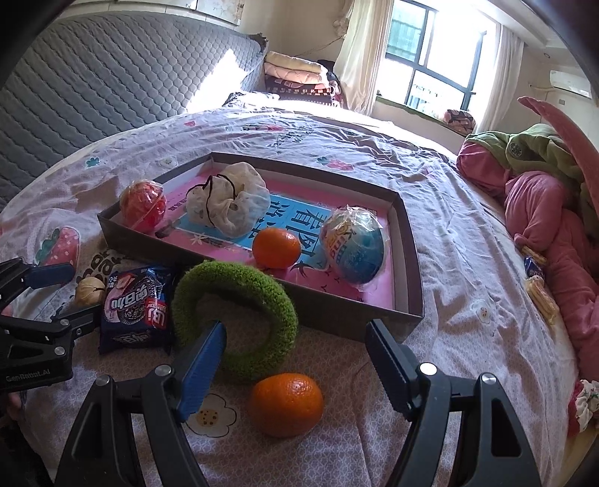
depth of the point at (102, 266)
14.6cm
Give me the range from the camera to the point at (336, 84).
160.9cm
please estimate depth for the point at (465, 339)
16.3cm
Which of the point at (217, 286) and the point at (185, 229) is at the greater distance from the camera?
The point at (185, 229)
Which is further into the scene, the point at (221, 395) or the point at (336, 335)?
The point at (336, 335)
